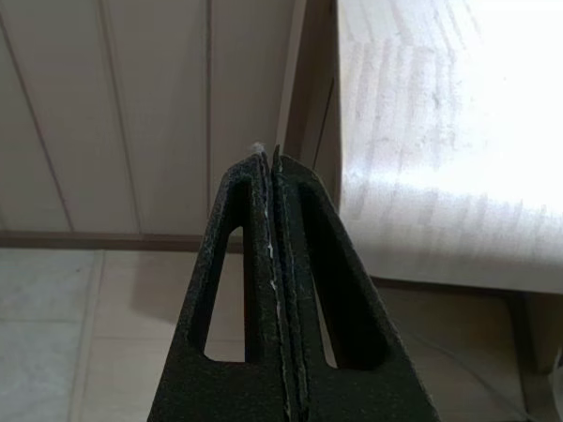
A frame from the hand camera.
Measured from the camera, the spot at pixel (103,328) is 874 mm away.
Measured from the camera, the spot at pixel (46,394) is 817 mm away.
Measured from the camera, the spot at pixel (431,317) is 953 mm away.
